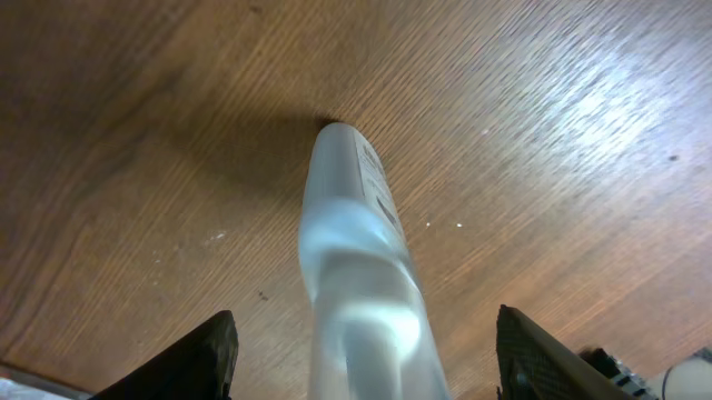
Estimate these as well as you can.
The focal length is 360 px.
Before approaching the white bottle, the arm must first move 0.0 cm to the right and 1.2 cm up.
